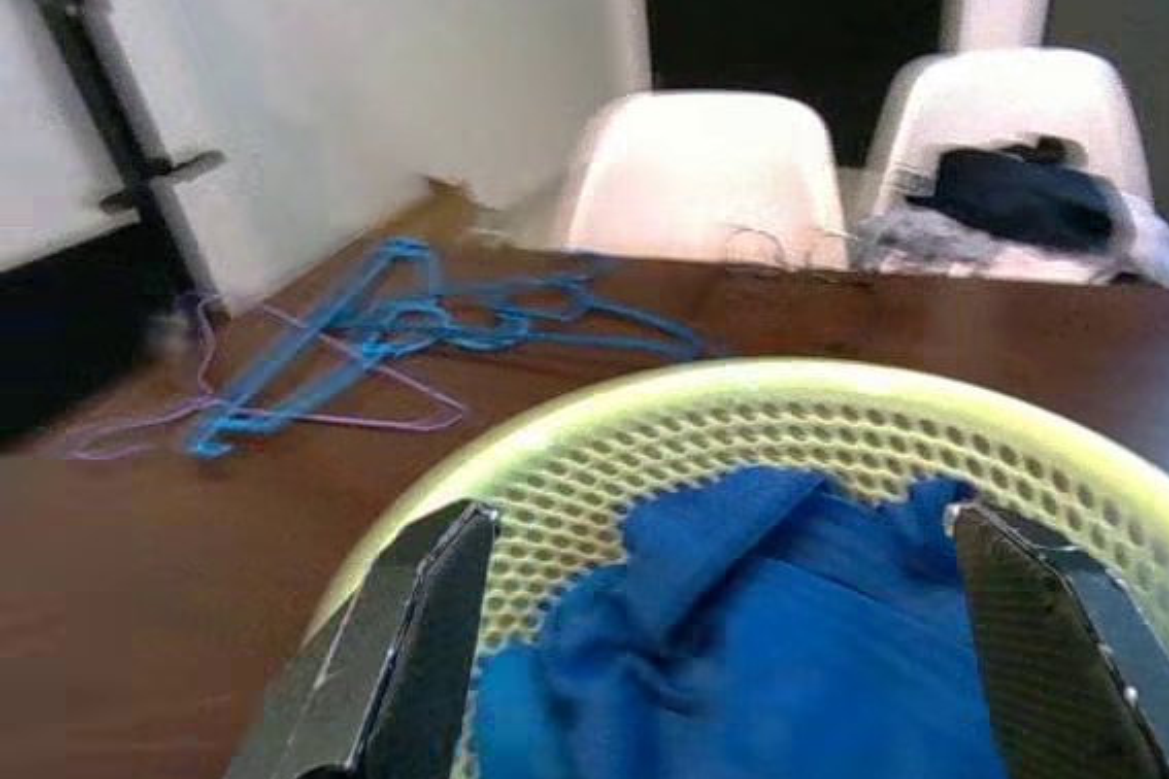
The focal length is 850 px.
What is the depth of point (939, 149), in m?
1.09
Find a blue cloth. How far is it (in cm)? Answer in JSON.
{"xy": [745, 705], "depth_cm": 27.5}
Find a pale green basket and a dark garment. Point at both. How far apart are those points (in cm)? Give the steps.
Pale green basket: pixel (565, 468), depth ~ 36.1 cm
Dark garment: pixel (1000, 194), depth ~ 93.8 cm
Offset across the image ~ 50.2 cm
Depth offset = 93.8 - 36.1 = 57.7 cm
Total distance = sqrt(offset across the image**2 + depth offset**2) = sqrt(50.2**2 + 57.7**2) = 76.5 cm
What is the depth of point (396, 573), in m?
0.09
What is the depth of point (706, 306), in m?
0.68
